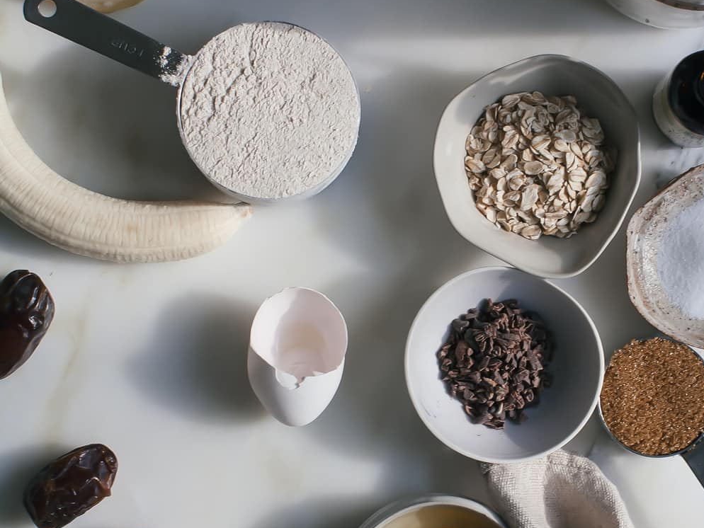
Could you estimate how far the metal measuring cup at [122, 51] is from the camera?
59.2 cm
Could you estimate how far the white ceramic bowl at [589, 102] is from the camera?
62.0 cm
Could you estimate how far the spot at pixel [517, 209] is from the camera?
61.1 cm
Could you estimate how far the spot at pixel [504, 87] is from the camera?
61.1 cm
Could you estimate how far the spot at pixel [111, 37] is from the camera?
59.2 cm
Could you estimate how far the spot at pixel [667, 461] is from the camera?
64.6 cm
